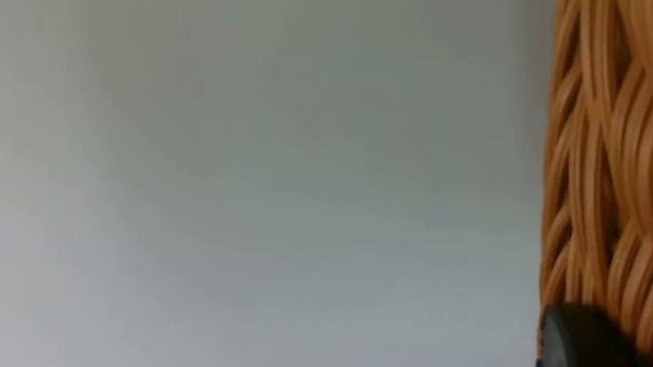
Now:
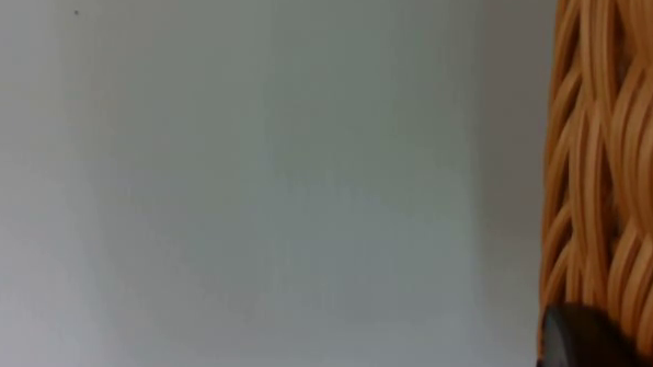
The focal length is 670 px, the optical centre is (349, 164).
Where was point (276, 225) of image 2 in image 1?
[294, 357]
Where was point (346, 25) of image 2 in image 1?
[340, 199]
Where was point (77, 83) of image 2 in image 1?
[135, 274]
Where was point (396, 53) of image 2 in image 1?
[384, 214]
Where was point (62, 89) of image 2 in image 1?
[125, 279]
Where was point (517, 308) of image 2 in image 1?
out of view
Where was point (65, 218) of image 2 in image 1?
out of view
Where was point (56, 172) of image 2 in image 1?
[126, 338]
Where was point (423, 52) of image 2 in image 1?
[407, 209]
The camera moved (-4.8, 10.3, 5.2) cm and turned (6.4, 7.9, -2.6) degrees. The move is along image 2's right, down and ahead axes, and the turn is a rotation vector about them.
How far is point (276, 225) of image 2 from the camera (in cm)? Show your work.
Match in image 1: (294, 357)
Lens distortion: small
Corrected for the turn = (294, 357) rotated by (-6.4, -7.9, 2.6) degrees = (184, 442)
Parallax in y = 442 − 225 = 217 px
Pixels from centre = 442 − 164 = 278 px
Depth = (focal length × move down − pixels from centre × move ahead) ÷ parallax = (670 × 10.3 − 278 × 5.2) ÷ 217 = (6901 − 1445.6) ÷ 217 = 5455.4 ÷ 217 = 25.1 cm
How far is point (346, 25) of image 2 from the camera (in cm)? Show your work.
Match in image 1: (340, 199)
Lens distortion: small
Corrected for the turn = (340, 199) rotated by (-6.4, -7.9, 2.6) degrees = (243, 273)
Parallax in y = 273 − 25 = 248 px
Pixels from centre = 273 − 164 = 109 px
Depth = (focal length × move down − pixels from centre × move ahead) ÷ parallax = (670 × 10.3 − 109 × 5.2) ÷ 248 = (6901 − 566.8) ÷ 248 = 6334.2 ÷ 248 = 25.5 cm
